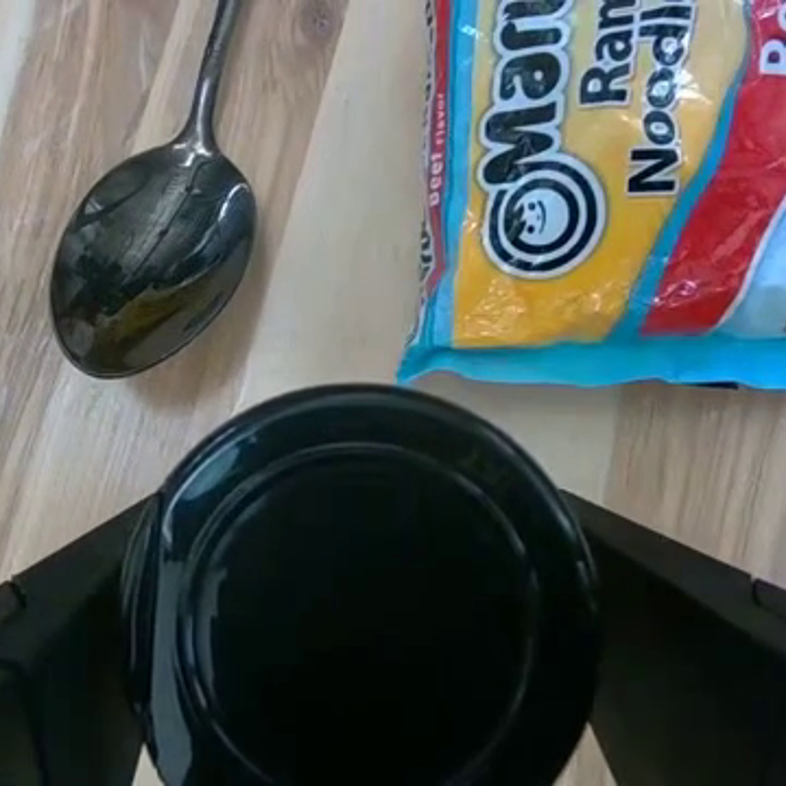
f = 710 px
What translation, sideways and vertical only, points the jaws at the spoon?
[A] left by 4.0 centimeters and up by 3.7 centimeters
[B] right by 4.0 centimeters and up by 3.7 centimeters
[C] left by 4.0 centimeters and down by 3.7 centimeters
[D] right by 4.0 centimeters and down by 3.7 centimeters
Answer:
[A] left by 4.0 centimeters and up by 3.7 centimeters
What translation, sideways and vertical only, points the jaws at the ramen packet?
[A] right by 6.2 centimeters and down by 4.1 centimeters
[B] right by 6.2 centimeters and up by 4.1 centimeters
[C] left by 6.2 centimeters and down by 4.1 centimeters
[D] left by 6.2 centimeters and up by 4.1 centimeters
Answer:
[B] right by 6.2 centimeters and up by 4.1 centimeters
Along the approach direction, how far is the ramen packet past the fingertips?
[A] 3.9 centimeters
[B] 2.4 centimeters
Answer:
[A] 3.9 centimeters
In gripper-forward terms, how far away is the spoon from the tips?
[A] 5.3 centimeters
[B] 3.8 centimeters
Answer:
[A] 5.3 centimeters
